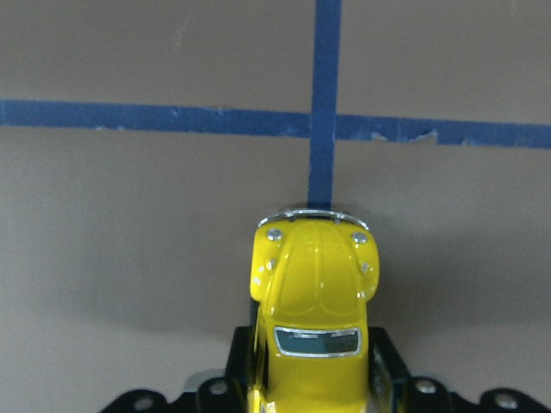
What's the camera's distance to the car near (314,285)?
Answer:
13.8cm
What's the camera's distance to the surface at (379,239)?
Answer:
16.6cm
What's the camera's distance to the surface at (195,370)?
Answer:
16.9cm
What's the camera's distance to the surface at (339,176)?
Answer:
16.2cm
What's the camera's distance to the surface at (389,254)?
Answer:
16.8cm
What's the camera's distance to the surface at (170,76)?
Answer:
15.3cm
